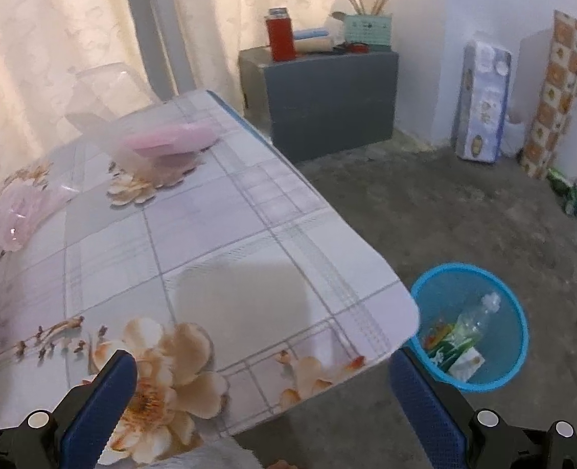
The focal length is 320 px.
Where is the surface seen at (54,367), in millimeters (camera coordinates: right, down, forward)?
(-175, 96, 171)

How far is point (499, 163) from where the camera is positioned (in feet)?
3.713

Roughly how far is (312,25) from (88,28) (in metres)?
0.852

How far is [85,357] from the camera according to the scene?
178 mm

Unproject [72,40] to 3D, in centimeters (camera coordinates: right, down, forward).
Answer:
(-67.3, -65.9, 69.0)

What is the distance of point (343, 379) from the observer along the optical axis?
6.59 inches

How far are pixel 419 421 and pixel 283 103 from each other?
3.302ft

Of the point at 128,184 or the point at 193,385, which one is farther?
the point at 128,184

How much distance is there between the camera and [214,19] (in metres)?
0.840

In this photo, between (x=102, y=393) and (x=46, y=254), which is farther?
(x=46, y=254)

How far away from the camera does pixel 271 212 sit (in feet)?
0.886

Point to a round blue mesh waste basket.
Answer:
(511, 339)

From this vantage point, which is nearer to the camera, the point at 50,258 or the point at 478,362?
the point at 50,258

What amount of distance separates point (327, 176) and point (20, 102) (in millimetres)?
1135

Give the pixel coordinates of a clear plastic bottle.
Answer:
(478,317)

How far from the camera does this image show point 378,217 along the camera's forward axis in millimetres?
910

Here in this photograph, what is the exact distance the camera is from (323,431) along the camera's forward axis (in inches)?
20.30

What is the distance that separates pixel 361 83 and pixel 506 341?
920 mm

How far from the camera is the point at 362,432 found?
50.7cm
